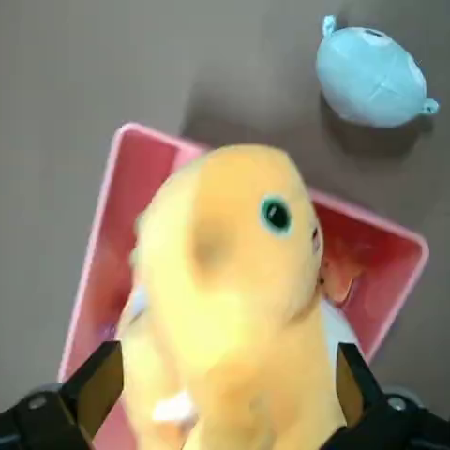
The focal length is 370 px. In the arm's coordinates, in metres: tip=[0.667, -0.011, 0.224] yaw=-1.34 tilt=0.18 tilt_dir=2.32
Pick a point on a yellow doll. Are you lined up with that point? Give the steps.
Yellow doll: at (225, 344)
Spot straight below the gripper: (246, 313)
Offset right in the image: about -0.011 m
Offset up in the image: about -0.018 m
Image right, in the arm's axes = (cos(yaw), sin(yaw)) = (cos(-1.34), sin(-1.34)) = (0.229, -0.973)
Image up, in the arm's axes = (-sin(yaw), cos(yaw)) = (0.973, 0.229)
Move = offset right * image right + offset up * image up = -0.011 * (0.229, -0.973) + (-0.018) * (0.973, 0.229) = (-0.020, 0.007) m
New position = tip + move = (0.667, -0.011) + (-0.020, 0.007) = (0.647, -0.004) m
Length of the move = sqrt((-0.020)^2 + 0.007^2) = 0.021 m
Lined up (within 0.02 m)? 0.021 >= 0.02, so no
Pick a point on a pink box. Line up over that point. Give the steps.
Pink box: at (392, 253)
Spot straight below the gripper: (246, 313)
Offset right in the image: about 0.097 m
Offset up in the image: about -0.002 m
Image right, in the arm's axes = (cos(yaw), sin(yaw)) = (cos(-1.34), sin(-1.34)) = (0.229, -0.973)
Image up, in the arm's axes = (-sin(yaw), cos(yaw)) = (0.973, 0.229)
Move = offset right * image right + offset up * image up = 0.097 * (0.229, -0.973) + (-0.002) * (0.973, 0.229) = (0.020, -0.095) m
New position = tip + move = (0.667, -0.011) + (0.020, -0.095) = (0.687, -0.106) m
Length of the move = sqrt(0.020^2 + (-0.095)^2) = 0.097 m
Already lined up (within 0.02 m)? 0.097 >= 0.02, so no
